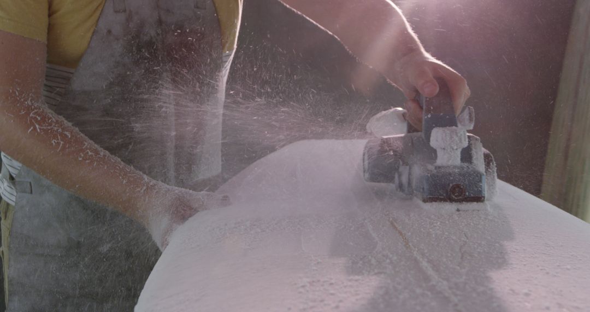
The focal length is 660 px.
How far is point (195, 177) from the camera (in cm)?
111.1
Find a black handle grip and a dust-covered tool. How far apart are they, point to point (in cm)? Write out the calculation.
Black handle grip: pixel (437, 110), depth ~ 87.6 cm
Dust-covered tool: pixel (435, 156), depth ~ 85.9 cm
Gap in the image plane ~ 6.1 cm
Depth gap = 87.6 - 85.9 = 1.7 cm
Total distance = sqrt(gap in the image plane**2 + depth gap**2) = sqrt(6.1**2 + 1.7**2) = 6.3 cm
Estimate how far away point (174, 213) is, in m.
0.838
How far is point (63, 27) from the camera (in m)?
0.946
